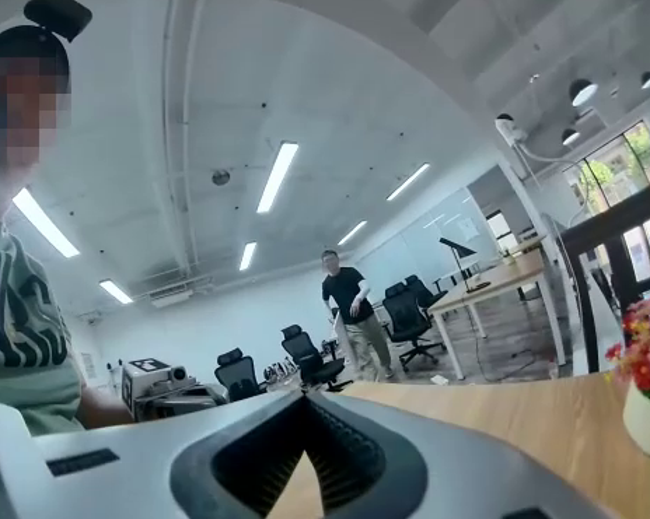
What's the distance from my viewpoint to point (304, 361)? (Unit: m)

2.40 m.

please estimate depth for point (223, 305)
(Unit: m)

4.89 m.

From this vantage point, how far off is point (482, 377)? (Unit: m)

1.46 m.

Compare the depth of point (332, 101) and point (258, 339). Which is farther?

Point (258, 339).

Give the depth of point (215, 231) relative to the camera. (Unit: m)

4.11 m.

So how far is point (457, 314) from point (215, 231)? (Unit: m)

5.10 m.

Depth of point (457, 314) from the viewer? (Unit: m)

3.63 m.

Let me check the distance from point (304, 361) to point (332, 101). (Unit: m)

3.51 m.

